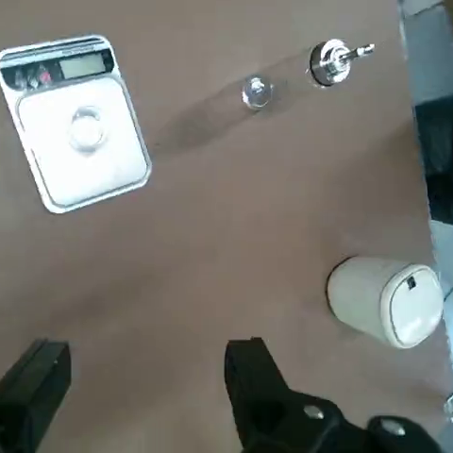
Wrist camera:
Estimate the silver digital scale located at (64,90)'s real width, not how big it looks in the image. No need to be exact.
0.15 m
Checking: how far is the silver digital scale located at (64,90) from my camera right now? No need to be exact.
0.45 m
